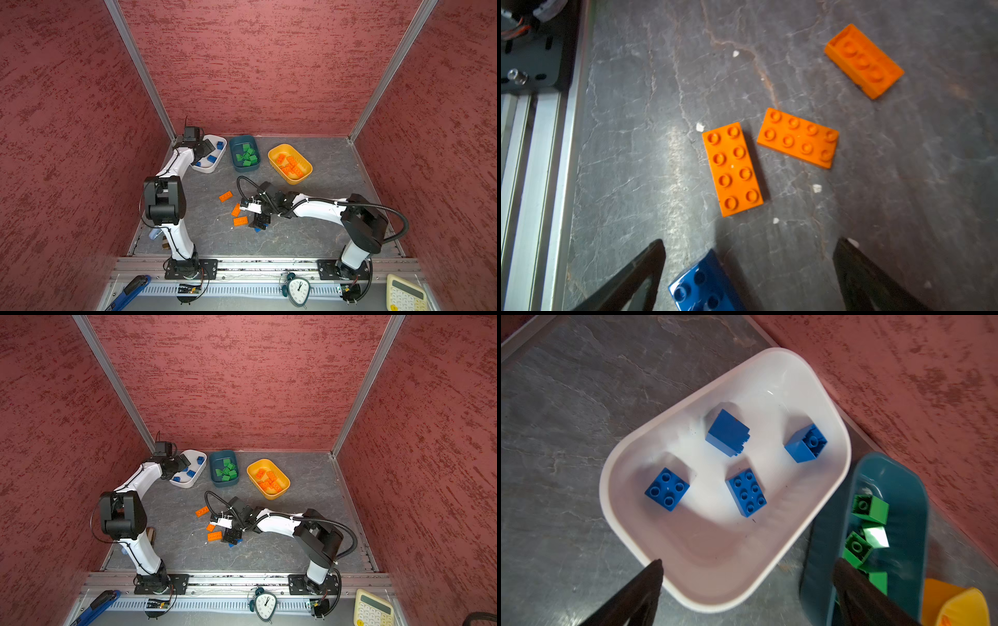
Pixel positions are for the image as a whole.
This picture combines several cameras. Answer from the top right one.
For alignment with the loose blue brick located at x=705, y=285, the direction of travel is left.
